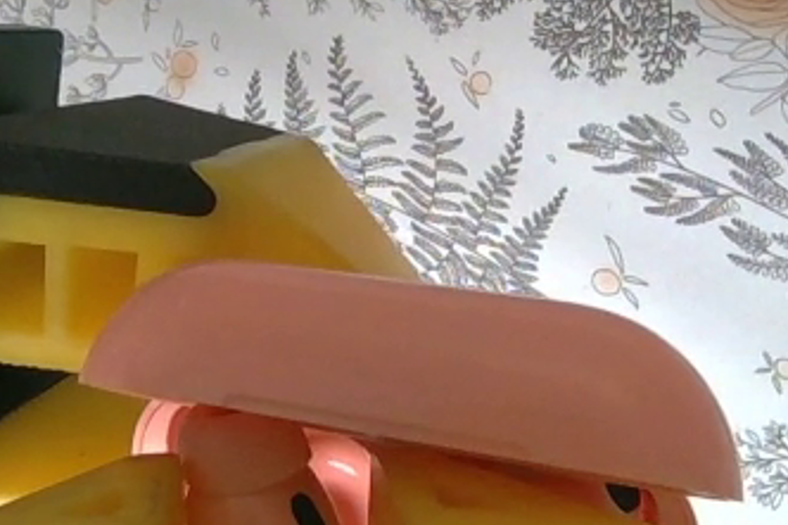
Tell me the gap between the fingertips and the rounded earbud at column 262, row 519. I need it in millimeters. 5 millimeters
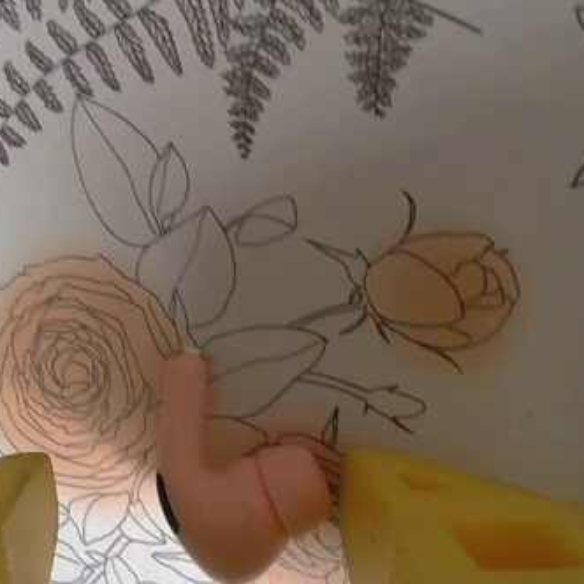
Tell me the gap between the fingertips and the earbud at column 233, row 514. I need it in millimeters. 7 millimeters
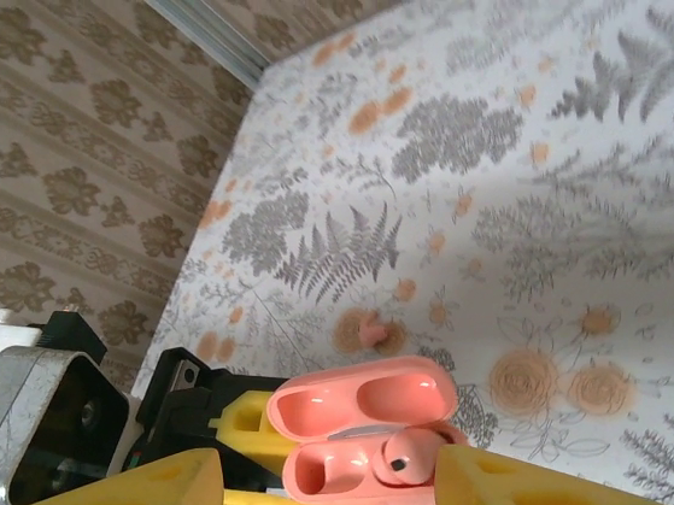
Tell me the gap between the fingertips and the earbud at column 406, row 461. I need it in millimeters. 44 millimeters
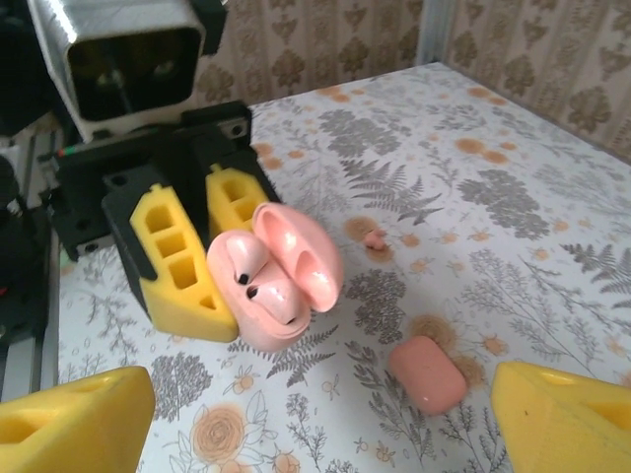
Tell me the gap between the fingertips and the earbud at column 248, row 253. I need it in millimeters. 58 millimeters
